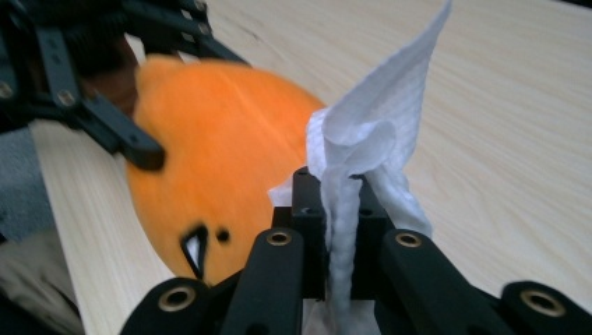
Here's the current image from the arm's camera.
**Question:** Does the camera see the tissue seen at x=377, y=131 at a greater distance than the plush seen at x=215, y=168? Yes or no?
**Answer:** No.

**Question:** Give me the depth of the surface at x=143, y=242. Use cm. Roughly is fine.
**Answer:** Roughly 21 centimetres.

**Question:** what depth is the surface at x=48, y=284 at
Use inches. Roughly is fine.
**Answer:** The depth is 11 inches.

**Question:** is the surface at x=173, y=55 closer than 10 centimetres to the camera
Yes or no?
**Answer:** No.

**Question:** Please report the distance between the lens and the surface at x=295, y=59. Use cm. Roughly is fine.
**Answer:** About 34 centimetres from the camera.

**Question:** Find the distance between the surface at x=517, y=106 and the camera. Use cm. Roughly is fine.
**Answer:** Looks like 27 centimetres.

